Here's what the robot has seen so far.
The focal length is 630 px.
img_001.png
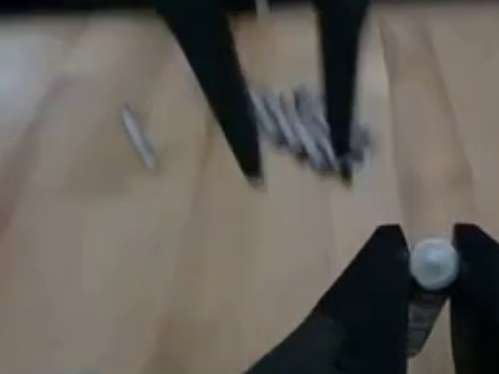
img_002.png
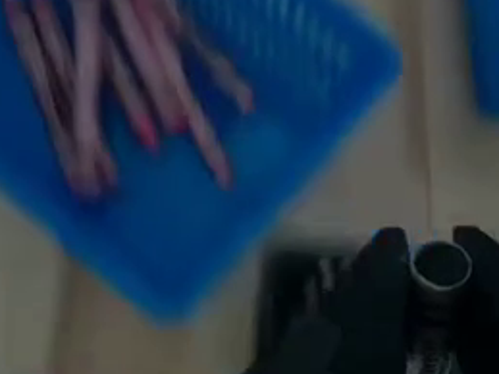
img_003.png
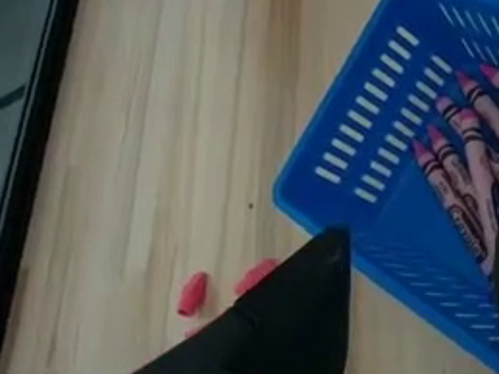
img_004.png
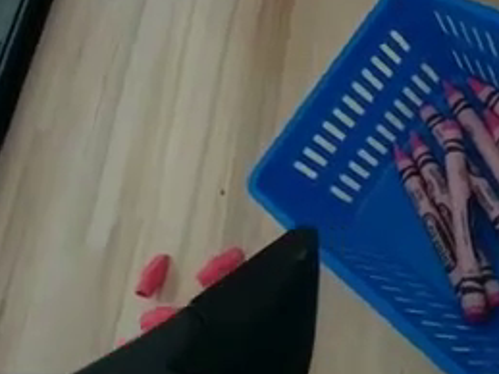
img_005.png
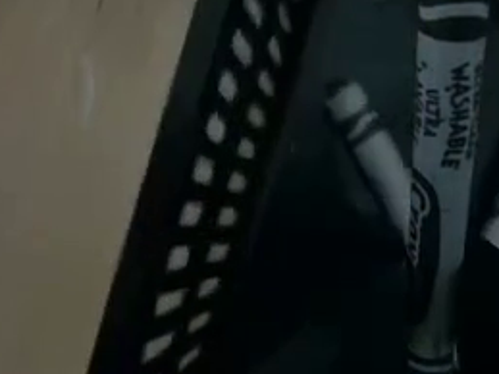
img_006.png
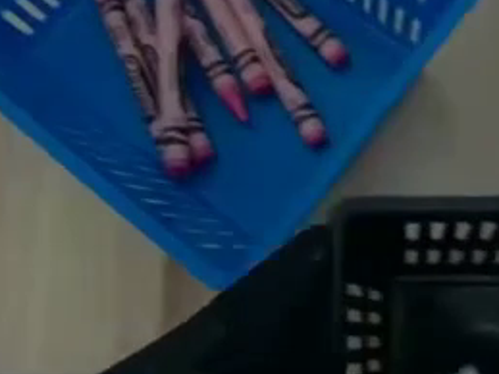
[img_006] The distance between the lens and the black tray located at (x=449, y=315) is 195 millimetres.
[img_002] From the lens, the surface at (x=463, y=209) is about 252 millimetres away.
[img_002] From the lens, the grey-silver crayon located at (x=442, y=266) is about 86 millimetres away.
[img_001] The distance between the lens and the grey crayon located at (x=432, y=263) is 91 millimetres.
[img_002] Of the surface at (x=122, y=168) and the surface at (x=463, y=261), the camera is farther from the surface at (x=122, y=168).
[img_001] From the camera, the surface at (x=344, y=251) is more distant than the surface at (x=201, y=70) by 207 millimetres.
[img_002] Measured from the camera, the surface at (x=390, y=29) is 272 millimetres away.
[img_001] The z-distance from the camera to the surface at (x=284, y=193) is 410 millimetres.
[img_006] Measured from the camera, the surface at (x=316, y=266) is 88 millimetres away.
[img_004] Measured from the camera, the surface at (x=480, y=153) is 253 millimetres away.
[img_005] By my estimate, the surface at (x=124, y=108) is 144 millimetres from the camera.
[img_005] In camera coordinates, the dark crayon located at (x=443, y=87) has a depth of 77 millimetres.
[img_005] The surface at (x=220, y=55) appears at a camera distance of 92 millimetres.
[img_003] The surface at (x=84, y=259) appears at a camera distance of 464 millimetres.
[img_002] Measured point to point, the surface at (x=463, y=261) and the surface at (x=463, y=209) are 177 millimetres apart.
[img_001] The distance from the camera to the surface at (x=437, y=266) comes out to 90 millimetres.
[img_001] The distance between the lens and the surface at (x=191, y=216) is 407 millimetres.
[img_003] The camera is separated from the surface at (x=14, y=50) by 3099 millimetres.
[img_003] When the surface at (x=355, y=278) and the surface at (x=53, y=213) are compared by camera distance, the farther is the surface at (x=53, y=213).
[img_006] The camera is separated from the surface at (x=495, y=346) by 189 millimetres.
